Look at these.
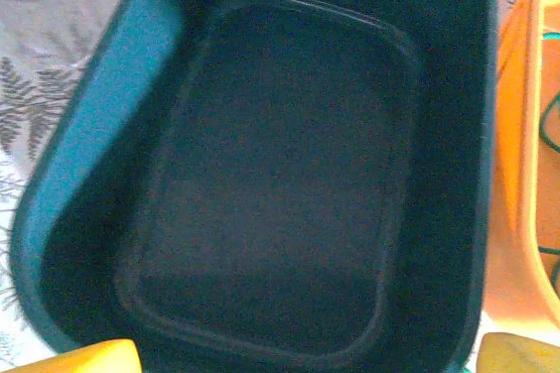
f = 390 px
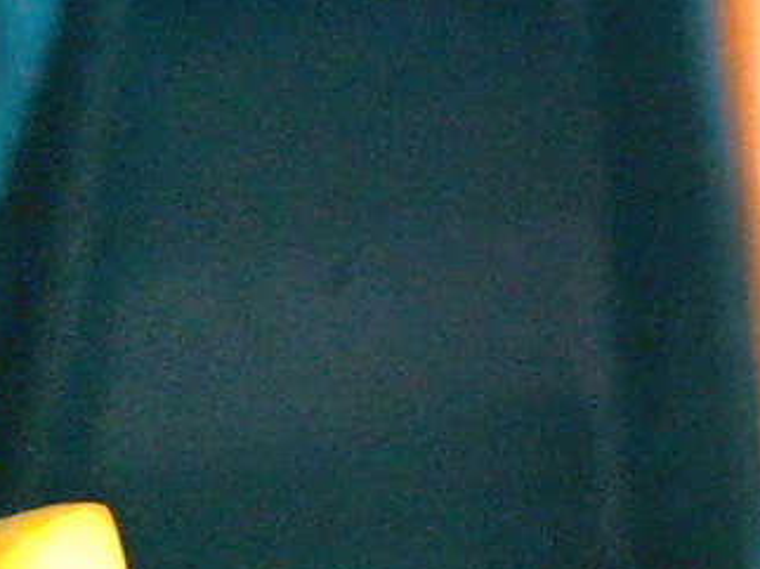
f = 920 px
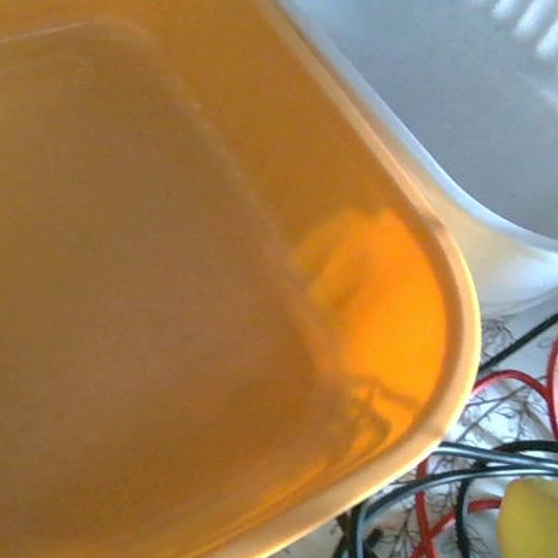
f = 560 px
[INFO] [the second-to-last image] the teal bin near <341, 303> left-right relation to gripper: Left.
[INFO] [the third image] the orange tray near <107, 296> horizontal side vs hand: Left.
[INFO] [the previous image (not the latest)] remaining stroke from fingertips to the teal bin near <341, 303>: 12.4 centimetres.
